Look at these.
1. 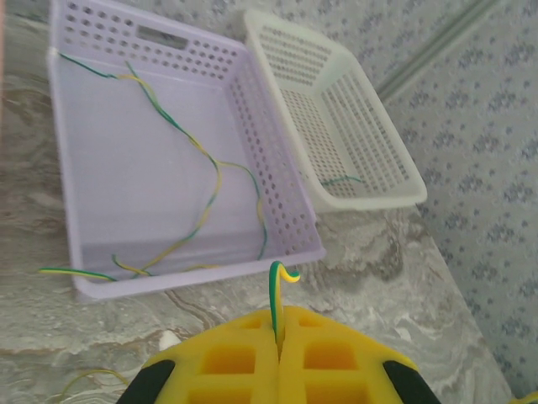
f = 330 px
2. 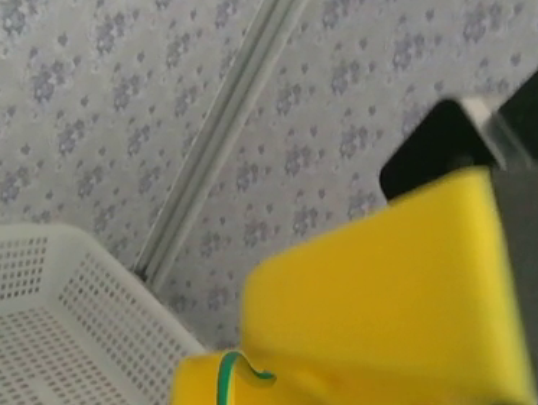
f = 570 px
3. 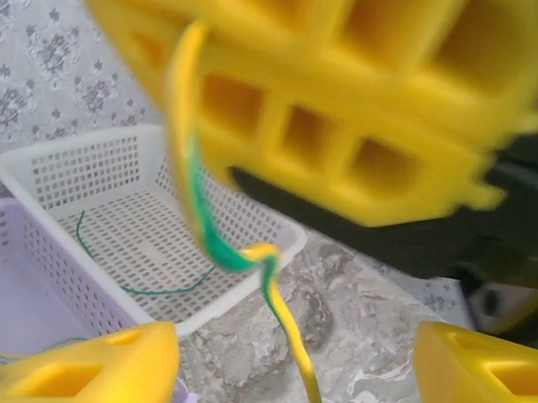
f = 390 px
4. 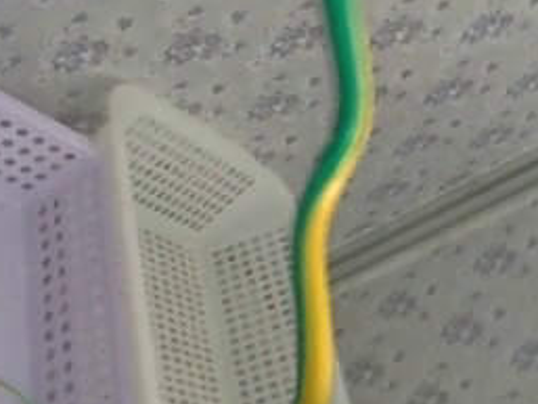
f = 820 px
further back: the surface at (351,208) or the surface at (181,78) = the surface at (351,208)
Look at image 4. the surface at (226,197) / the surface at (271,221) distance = 5.0 centimeters
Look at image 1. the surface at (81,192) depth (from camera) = 33.5 centimeters
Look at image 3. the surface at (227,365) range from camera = 47.3 centimeters
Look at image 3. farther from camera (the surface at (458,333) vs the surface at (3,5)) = the surface at (3,5)
